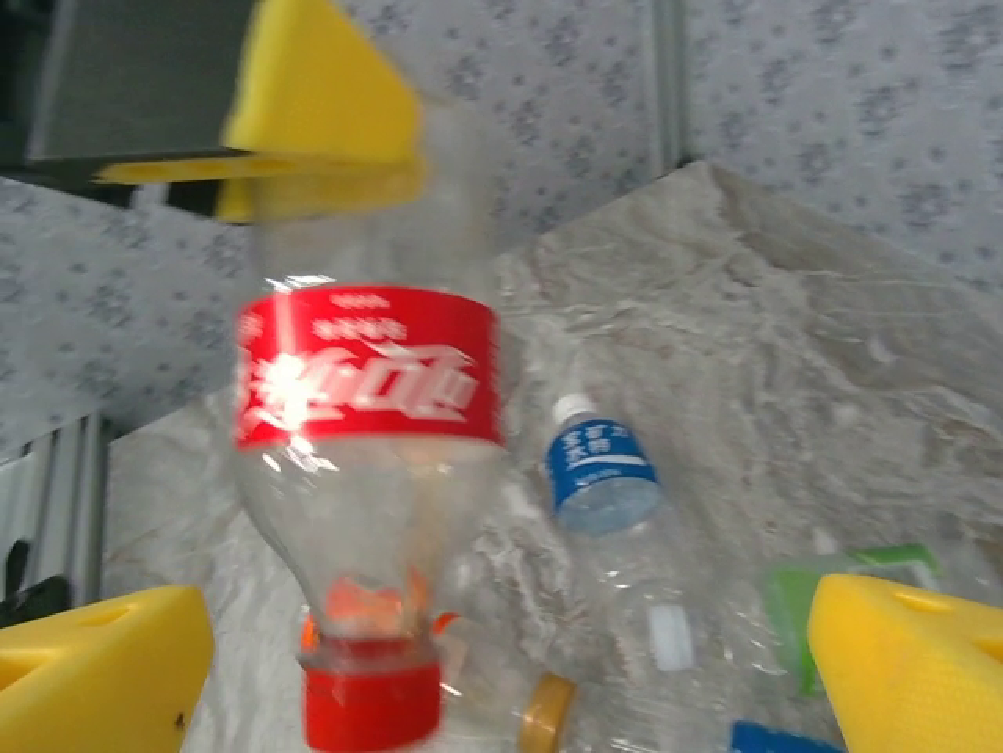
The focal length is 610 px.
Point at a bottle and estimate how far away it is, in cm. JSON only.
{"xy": [367, 458], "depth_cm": 11.7}
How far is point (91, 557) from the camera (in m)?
0.49
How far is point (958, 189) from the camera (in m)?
0.47
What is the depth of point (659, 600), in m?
0.36
